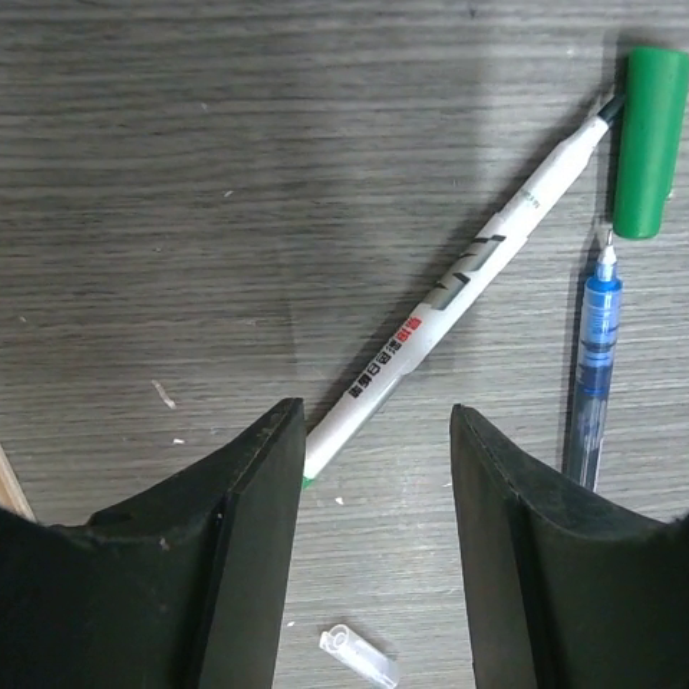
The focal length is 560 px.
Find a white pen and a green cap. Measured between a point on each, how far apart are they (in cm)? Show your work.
White pen: pixel (455, 287), depth ≈ 13.8 cm
Green cap: pixel (645, 141), depth ≈ 12.2 cm
Offset in the image plane ≈ 5.0 cm
Depth offset = 13.8 − 12.2 = 1.6 cm
Total distance = √(offset in the image plane² + depth offset²) = √(5.0² + 1.6²) = 5.2 cm
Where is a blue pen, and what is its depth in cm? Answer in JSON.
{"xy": [592, 361], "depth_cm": 15.4}
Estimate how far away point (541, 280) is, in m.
0.149
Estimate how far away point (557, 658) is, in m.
0.066
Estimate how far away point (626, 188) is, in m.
0.129
